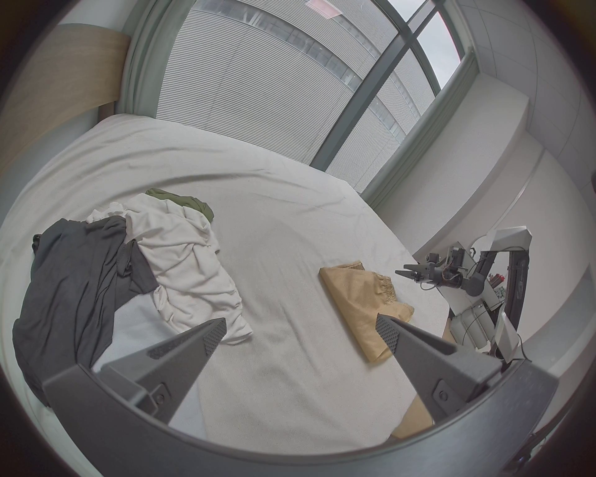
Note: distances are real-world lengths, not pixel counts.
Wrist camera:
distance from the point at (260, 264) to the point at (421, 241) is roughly 204.7 centimeters
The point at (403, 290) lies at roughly 57.9 centimeters from the camera.
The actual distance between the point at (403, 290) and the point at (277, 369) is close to 59.9 centimeters.
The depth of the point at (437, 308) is 66.1 centimeters.
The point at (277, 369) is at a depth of 21.5 centimeters.
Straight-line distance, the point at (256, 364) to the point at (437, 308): 96.9 centimeters.
